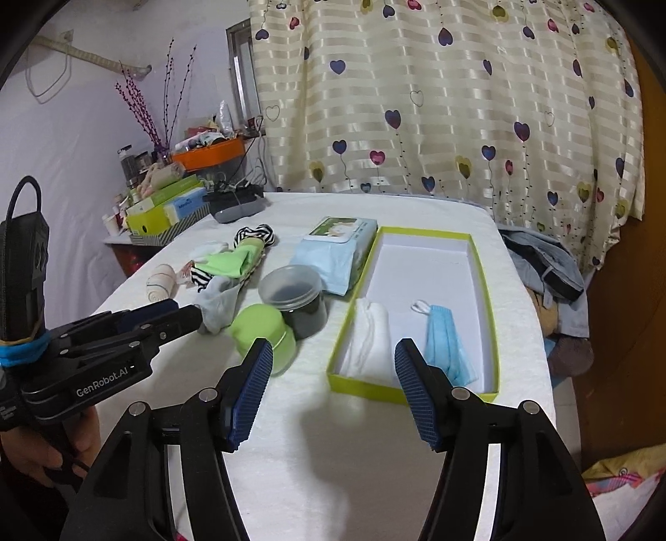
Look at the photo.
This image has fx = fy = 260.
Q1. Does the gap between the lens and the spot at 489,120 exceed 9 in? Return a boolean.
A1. True

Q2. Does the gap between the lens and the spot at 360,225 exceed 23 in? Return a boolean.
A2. False

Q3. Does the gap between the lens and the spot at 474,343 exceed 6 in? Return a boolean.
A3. True

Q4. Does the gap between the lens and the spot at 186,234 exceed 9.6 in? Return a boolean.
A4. True

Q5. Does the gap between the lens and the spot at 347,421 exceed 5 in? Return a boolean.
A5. True

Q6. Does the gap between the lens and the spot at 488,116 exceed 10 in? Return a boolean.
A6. True

